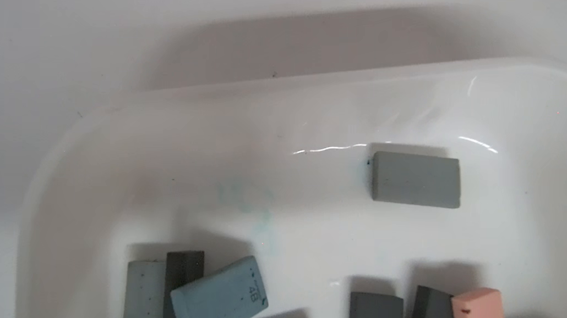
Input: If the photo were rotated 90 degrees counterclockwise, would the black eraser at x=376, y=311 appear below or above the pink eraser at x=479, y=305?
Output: Below.
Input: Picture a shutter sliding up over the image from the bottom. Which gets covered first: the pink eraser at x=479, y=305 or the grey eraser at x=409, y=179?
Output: The pink eraser.
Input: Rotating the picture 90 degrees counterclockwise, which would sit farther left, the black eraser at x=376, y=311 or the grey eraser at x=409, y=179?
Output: The grey eraser.
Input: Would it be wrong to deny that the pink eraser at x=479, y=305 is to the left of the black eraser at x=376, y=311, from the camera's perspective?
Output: No.
